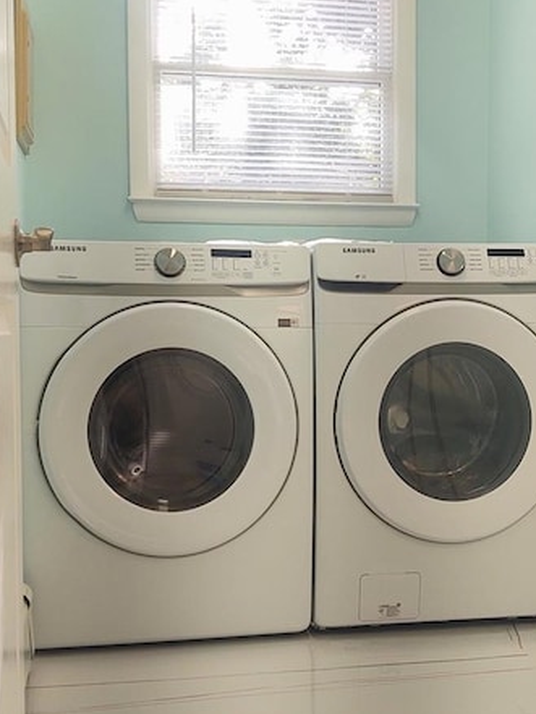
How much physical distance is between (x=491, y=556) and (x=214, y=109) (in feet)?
5.62

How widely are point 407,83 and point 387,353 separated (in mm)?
1358

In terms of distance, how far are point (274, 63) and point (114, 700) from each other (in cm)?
209

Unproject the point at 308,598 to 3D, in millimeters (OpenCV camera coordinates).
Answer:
(95, 558, 2163)

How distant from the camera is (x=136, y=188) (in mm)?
2989

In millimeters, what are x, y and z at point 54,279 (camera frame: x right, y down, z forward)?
(-459, -168, 2061)

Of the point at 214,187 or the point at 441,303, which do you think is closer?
the point at 441,303

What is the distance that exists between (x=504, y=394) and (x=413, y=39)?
146 cm

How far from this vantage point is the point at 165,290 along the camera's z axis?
210cm

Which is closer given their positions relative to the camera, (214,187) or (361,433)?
(361,433)

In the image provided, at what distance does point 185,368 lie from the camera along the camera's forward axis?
211cm

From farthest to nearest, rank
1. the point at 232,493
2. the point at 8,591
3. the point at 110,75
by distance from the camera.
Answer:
the point at 110,75 → the point at 232,493 → the point at 8,591

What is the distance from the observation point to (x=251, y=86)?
3.10 metres

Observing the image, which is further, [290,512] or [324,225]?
[324,225]

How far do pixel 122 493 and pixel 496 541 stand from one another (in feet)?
2.88

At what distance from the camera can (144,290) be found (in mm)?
2090

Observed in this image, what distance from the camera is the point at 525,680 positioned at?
188 cm

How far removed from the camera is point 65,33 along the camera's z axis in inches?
116

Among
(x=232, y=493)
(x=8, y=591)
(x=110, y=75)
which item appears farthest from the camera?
(x=110, y=75)

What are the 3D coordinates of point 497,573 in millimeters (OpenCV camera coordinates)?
(548, 517, 2200)

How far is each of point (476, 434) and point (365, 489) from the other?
0.32 meters

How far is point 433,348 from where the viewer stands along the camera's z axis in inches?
85.4

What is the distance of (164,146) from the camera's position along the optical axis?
3.06 meters
